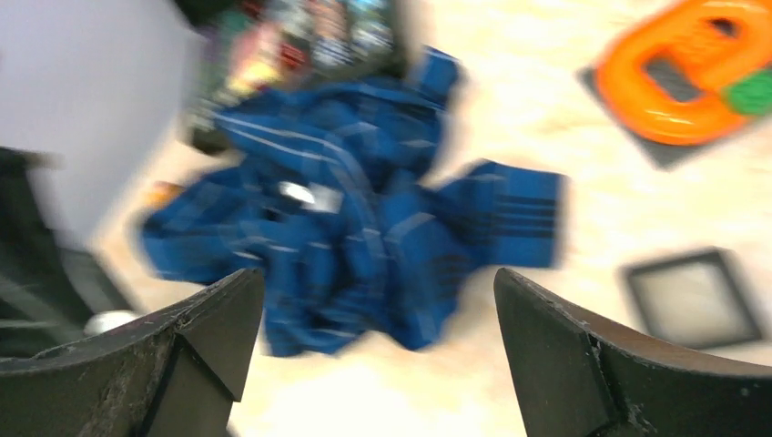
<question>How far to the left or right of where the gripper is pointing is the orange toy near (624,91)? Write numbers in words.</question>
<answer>Right by twenty-two centimetres.</answer>
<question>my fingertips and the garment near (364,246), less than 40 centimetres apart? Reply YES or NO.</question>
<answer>YES.</answer>
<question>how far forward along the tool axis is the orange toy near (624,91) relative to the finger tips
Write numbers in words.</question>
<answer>Twenty-four centimetres.</answer>
